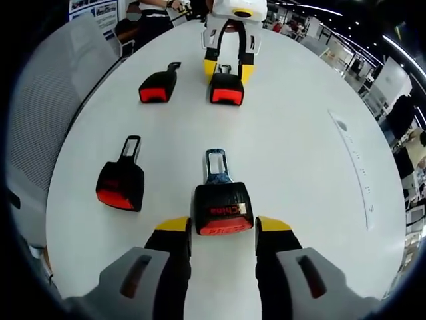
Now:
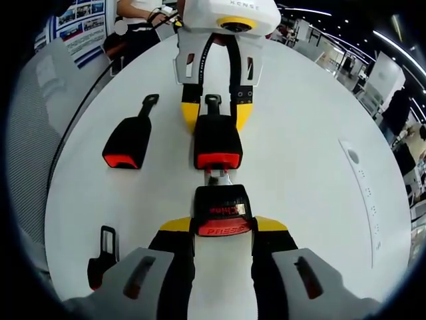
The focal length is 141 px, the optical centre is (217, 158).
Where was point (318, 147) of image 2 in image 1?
[307, 110]
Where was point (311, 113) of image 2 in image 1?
[305, 89]
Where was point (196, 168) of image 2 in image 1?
[211, 102]
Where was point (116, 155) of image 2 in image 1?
[151, 89]
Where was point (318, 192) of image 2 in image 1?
[305, 136]
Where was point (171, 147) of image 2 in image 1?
[192, 92]
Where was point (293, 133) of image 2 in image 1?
[285, 97]
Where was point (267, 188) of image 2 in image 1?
[262, 122]
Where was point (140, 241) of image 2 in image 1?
[161, 147]
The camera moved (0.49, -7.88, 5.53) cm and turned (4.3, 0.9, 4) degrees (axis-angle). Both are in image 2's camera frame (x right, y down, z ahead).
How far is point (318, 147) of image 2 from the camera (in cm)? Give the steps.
Same point in image 1: (307, 110)
Lens distortion: too large to triangulate
Depth by eye: about 20.3 cm
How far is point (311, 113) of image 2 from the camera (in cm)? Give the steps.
Same point in image 1: (305, 89)
Lens distortion: too large to triangulate
Depth by eye: about 25.9 cm
